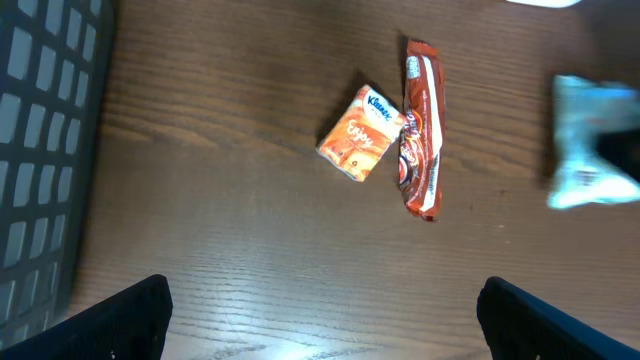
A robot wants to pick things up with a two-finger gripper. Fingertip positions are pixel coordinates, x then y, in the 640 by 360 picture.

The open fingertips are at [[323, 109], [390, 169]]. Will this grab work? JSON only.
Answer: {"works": true}

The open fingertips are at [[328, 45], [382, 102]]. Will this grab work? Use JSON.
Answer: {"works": false, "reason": "finger_hits_object"}

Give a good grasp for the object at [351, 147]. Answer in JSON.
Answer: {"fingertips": [[328, 114], [389, 160]]}

